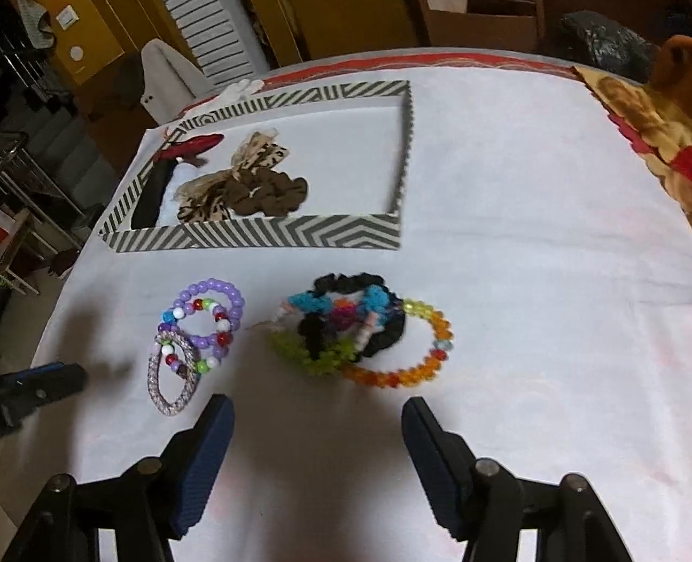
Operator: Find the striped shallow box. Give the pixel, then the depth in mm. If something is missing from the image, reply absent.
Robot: (x=275, y=232), 239 mm
